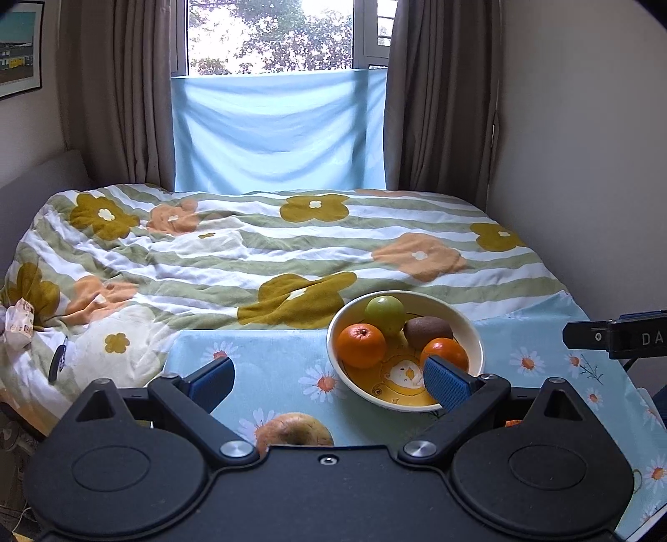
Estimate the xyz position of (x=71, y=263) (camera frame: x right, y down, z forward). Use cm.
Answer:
(-87.5, -8.7, 78.6)

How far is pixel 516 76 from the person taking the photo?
3.181 feet

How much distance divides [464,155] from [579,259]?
0.828 m

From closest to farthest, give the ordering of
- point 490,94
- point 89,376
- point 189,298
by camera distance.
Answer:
point 89,376
point 189,298
point 490,94

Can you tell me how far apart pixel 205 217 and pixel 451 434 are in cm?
123.0

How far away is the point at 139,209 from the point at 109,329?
2.484 ft

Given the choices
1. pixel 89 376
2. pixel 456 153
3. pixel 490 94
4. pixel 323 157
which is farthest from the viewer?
pixel 323 157

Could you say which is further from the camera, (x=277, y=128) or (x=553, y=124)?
(x=277, y=128)

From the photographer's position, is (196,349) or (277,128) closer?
(196,349)

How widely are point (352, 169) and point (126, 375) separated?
1.462 metres

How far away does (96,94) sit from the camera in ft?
3.222

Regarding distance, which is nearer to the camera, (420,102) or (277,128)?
(420,102)

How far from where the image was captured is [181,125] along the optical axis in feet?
4.443

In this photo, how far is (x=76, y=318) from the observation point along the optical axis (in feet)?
2.240

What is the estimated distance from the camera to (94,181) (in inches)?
49.48

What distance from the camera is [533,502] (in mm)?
38

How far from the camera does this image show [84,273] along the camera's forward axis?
795mm

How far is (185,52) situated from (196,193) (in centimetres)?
80.4

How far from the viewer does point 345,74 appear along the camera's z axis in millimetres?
1297

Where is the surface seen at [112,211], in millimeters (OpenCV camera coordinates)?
(-902, -324, 1041)

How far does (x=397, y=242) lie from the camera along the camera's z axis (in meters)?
1.013

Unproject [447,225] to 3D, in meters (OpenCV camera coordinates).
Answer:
(0.461, -0.247, 1.131)

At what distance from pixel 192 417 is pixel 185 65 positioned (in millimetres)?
1765
